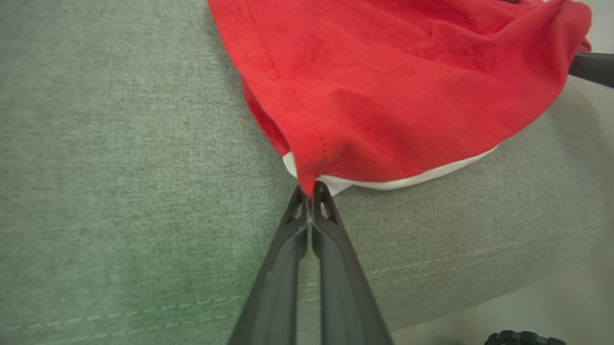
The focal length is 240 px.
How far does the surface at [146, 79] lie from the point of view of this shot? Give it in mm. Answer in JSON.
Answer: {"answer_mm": 100}
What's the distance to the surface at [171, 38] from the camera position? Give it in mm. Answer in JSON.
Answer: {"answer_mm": 113}
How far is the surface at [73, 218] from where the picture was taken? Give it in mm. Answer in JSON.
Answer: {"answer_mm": 80}
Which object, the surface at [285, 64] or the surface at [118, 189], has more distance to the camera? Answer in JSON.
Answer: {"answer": "surface at [285, 64]"}
